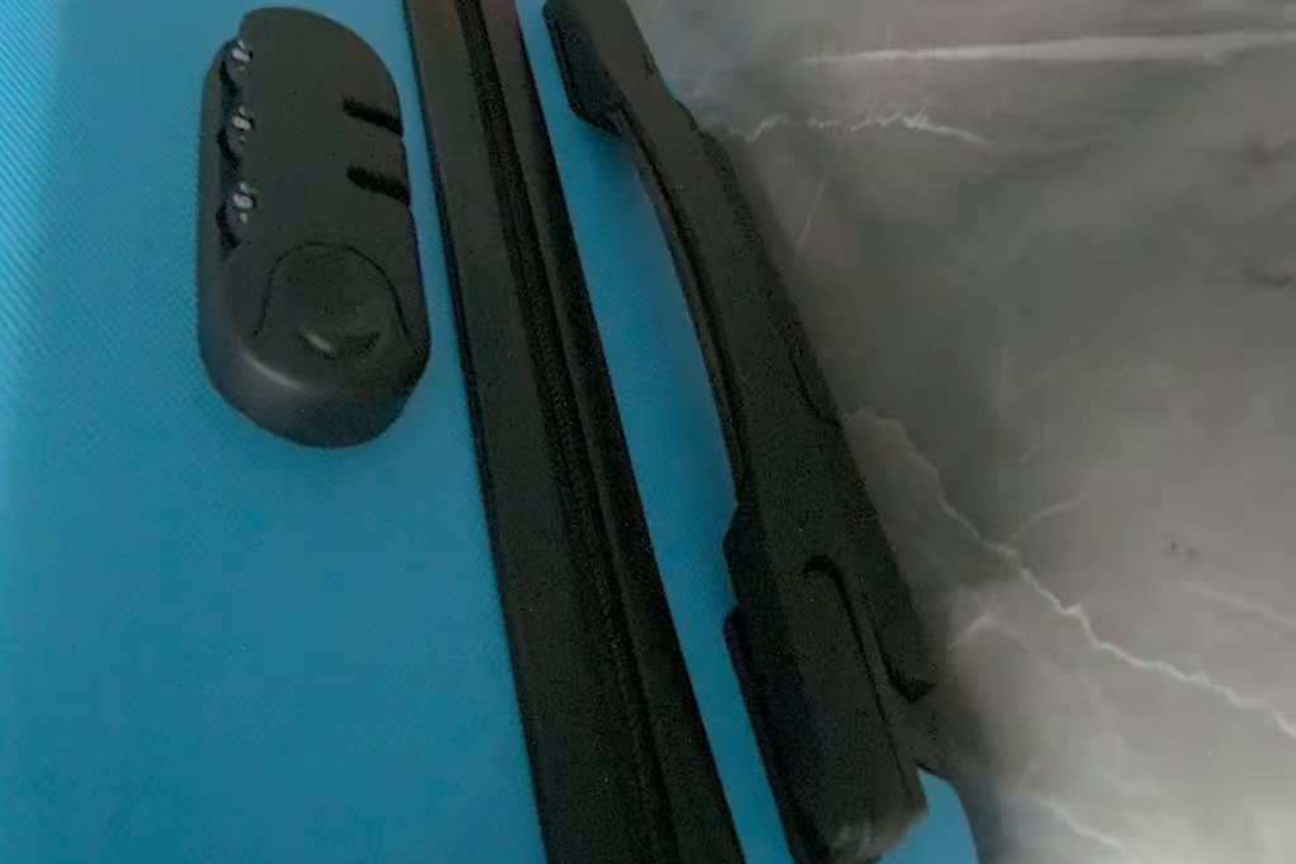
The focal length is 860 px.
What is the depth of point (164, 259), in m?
0.13
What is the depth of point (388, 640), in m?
0.12
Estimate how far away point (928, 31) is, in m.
0.23
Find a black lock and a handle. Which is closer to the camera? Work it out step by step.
Black lock: at (313, 313), depth: about 13.1 cm
Handle: at (824, 632), depth: about 15.7 cm
Depths: 13.1 < 15.7
Answer: black lock
